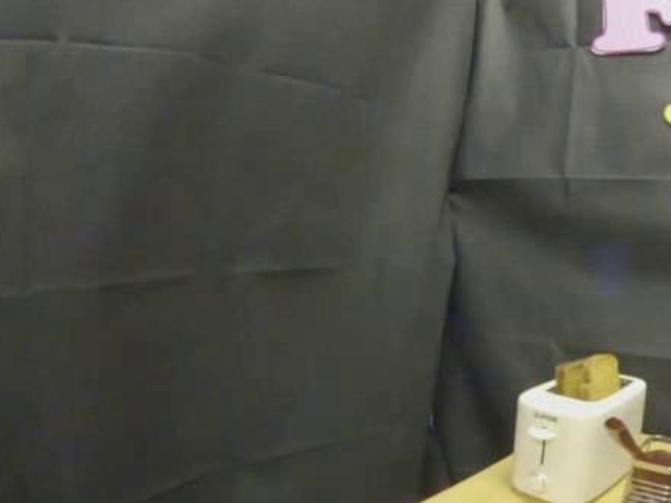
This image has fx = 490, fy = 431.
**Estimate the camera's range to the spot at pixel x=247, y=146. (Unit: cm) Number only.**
82.0

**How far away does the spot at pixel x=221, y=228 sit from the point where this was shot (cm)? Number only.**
79.4

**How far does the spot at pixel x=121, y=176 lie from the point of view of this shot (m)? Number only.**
0.698

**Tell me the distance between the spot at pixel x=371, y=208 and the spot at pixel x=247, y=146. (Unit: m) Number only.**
0.294

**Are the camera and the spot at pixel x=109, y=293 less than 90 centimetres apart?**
Yes.

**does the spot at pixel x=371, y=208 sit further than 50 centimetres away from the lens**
Yes.

